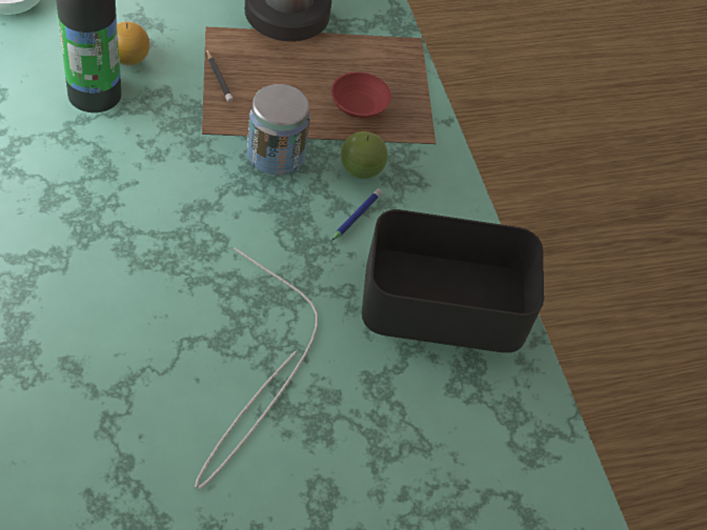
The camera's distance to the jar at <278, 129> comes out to 4.7 feet.
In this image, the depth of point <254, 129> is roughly 4.7 feet.
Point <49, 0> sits 5.4 feet from the camera.
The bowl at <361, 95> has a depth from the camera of 5.3 feet.
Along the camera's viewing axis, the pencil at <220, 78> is 5.2 feet out.
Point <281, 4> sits 5.3 feet from the camera.
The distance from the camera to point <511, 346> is 4.5 feet.
